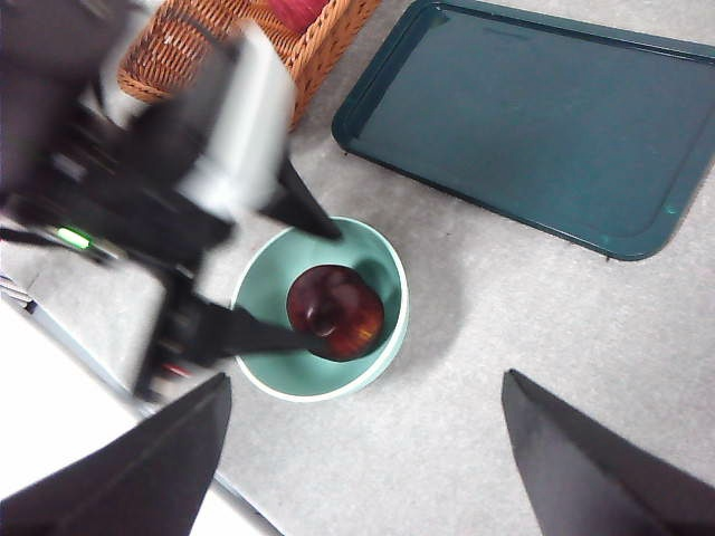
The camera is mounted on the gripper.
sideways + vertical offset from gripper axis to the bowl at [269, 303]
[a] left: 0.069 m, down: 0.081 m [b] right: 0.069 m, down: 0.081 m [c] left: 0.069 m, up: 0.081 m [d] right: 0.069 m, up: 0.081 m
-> a
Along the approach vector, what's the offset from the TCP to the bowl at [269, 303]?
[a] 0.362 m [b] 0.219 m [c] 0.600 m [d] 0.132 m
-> b
